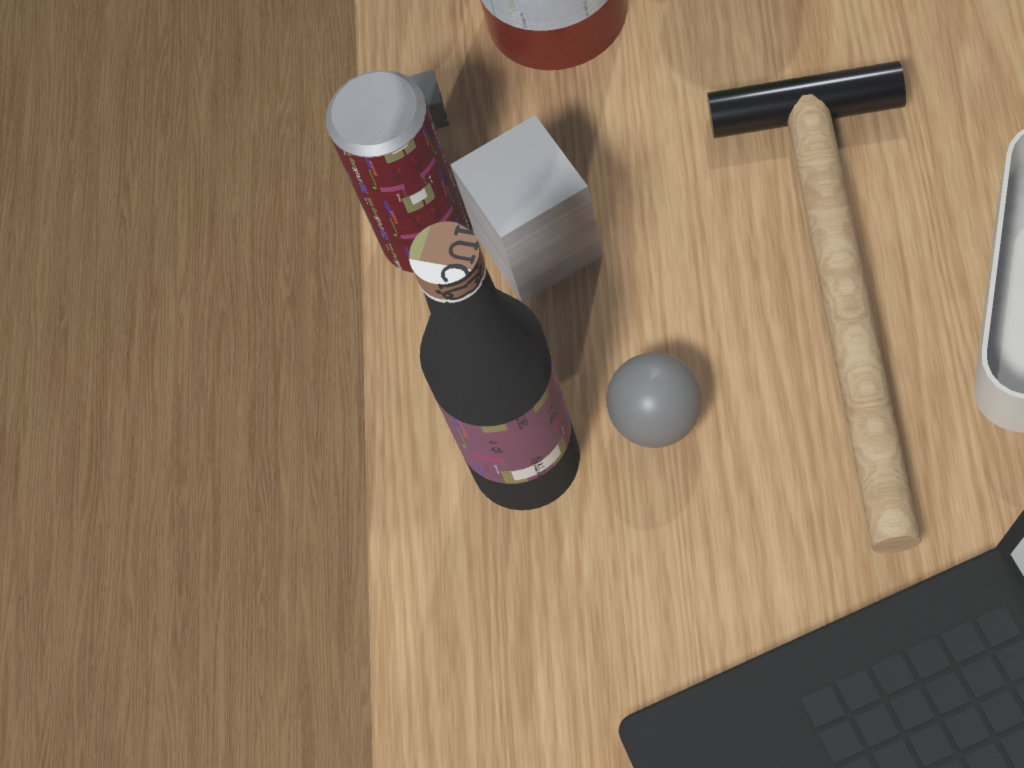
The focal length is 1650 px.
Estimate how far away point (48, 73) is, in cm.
209.0
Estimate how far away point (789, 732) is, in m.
0.806
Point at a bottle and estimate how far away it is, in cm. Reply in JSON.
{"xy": [492, 374], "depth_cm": 75.1}
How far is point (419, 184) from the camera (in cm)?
87.6
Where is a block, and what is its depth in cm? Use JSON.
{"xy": [528, 208], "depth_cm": 87.8}
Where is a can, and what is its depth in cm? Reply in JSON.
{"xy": [393, 159], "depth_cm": 84.8}
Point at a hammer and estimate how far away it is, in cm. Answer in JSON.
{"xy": [840, 266], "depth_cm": 89.2}
